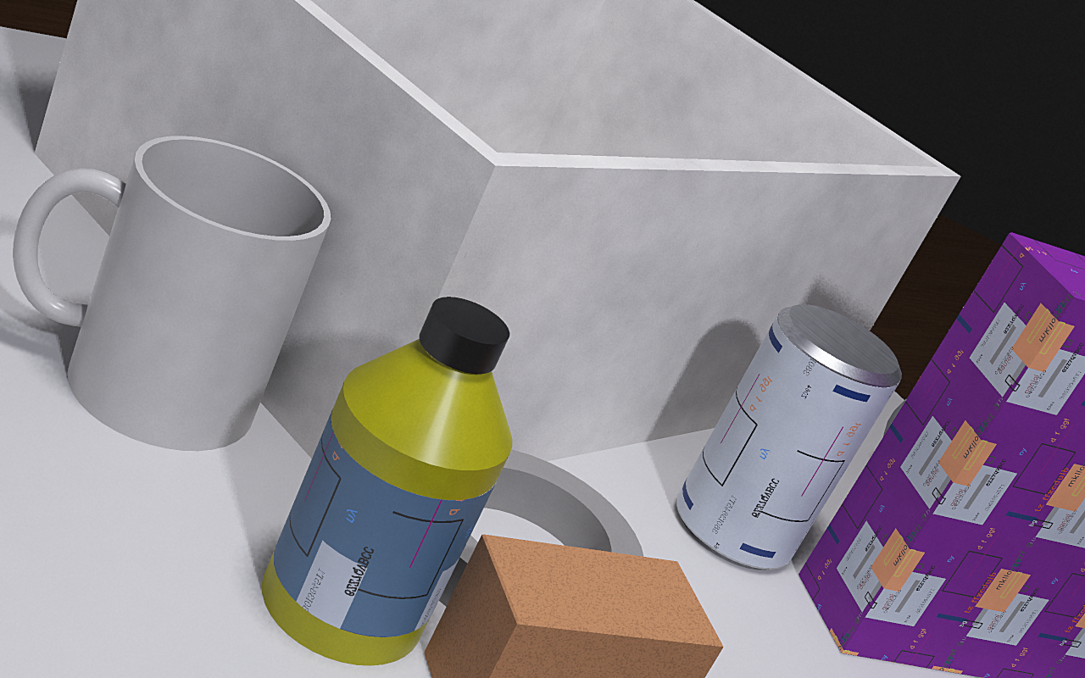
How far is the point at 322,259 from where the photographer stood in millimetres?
654

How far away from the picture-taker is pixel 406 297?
62.0 cm

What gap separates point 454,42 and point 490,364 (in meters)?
0.475

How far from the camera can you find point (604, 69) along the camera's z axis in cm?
103.7

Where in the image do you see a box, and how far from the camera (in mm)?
(570,616), 537 mm

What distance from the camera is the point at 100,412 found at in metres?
0.627

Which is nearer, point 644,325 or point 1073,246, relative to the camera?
point 644,325

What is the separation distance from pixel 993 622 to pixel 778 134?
0.357m

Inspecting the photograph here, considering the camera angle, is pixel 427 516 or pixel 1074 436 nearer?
pixel 427 516

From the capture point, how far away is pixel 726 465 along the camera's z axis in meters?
0.725

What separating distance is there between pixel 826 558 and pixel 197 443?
1.023 ft

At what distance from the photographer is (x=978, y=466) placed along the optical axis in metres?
0.662

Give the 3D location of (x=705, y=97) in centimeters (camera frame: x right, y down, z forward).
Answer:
(10.8, -16.0, 98.3)

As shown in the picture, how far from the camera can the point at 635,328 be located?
2.394ft

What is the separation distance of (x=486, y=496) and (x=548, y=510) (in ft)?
0.478

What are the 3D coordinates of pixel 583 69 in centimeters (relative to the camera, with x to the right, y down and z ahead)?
(2.9, -19.0, 105.0)

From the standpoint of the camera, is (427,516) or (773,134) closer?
(427,516)

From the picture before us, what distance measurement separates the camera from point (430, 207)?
0.607m

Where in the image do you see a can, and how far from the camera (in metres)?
[787,436], 0.703 metres
